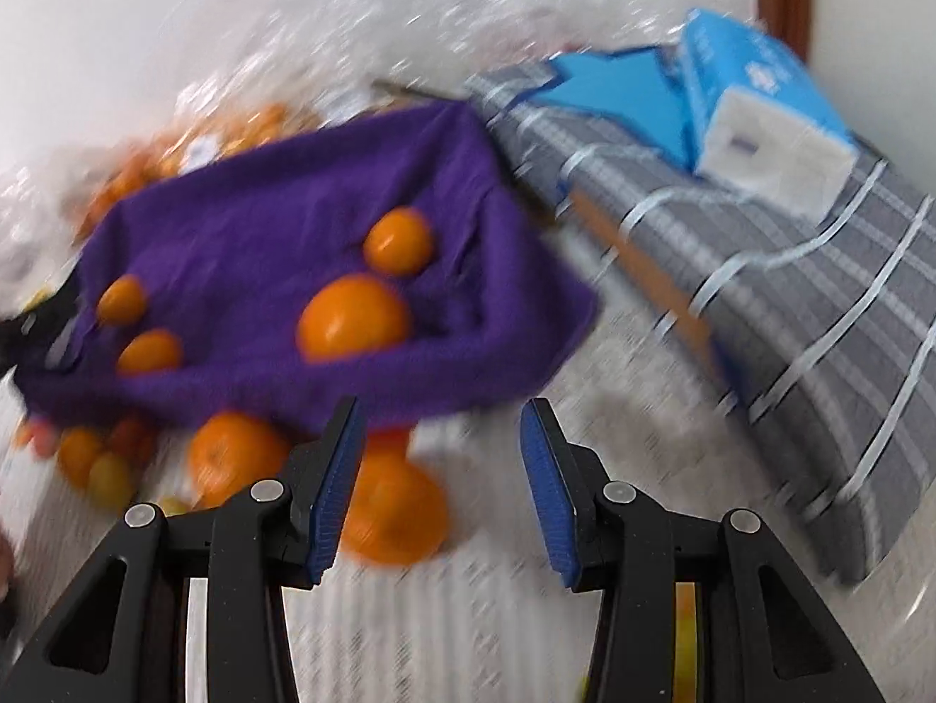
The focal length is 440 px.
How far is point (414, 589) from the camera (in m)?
0.124
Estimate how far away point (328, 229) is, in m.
0.250
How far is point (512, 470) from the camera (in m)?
0.147
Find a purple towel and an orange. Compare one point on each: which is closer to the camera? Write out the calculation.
Purple towel: at (231, 245), depth ≈ 27.2 cm
Orange: at (354, 315), depth ≈ 15.9 cm
Depths: 15.9 < 27.2
Closer: orange
